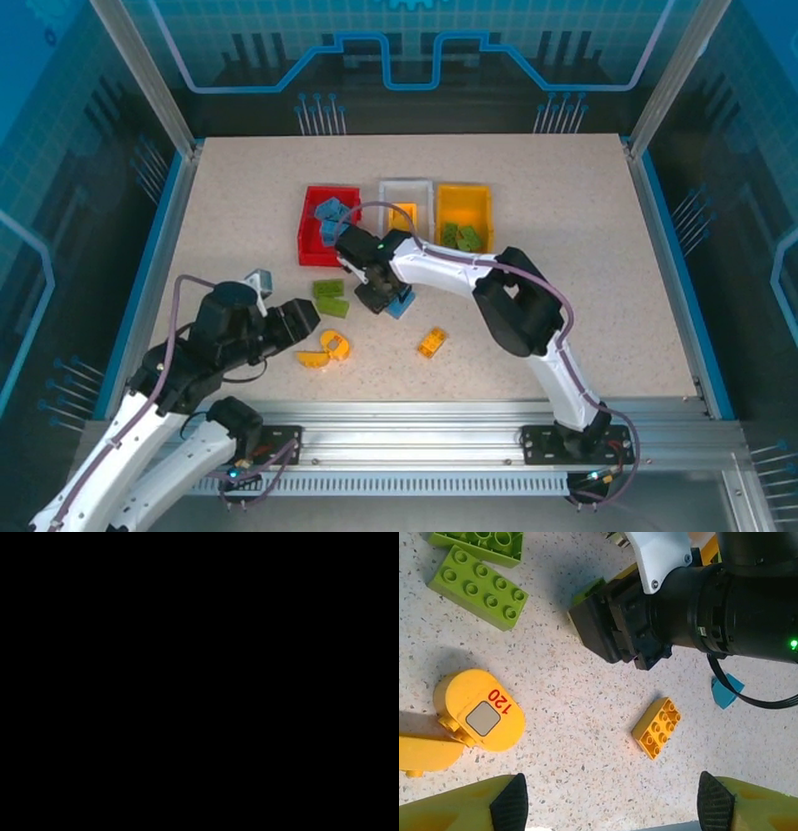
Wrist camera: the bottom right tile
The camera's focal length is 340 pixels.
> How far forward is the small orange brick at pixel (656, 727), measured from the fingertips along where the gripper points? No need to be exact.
About 9 inches
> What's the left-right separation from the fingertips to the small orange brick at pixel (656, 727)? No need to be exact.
2 inches right
